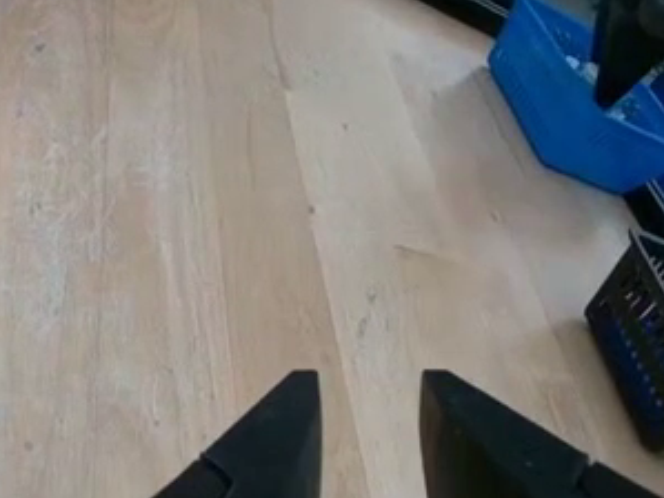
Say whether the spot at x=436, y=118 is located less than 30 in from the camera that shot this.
Yes
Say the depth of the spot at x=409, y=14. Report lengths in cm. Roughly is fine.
About 57 cm
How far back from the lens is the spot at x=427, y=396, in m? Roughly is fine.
About 0.10 m
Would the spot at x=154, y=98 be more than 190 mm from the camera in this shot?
Yes
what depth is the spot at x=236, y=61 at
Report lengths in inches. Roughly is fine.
About 15 in
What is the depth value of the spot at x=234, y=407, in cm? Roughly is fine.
About 23 cm
